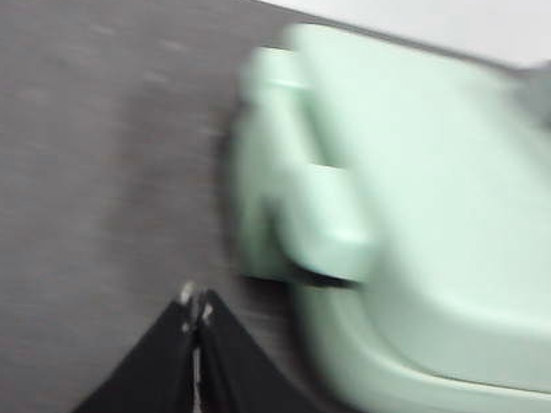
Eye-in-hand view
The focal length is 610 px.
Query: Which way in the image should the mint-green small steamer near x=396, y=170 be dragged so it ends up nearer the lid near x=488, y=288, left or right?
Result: right
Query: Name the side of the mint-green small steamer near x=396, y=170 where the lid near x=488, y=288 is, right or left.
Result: right
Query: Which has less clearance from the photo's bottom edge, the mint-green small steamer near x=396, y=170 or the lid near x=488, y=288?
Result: the lid
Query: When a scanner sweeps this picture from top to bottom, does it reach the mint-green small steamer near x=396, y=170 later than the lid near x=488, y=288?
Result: no
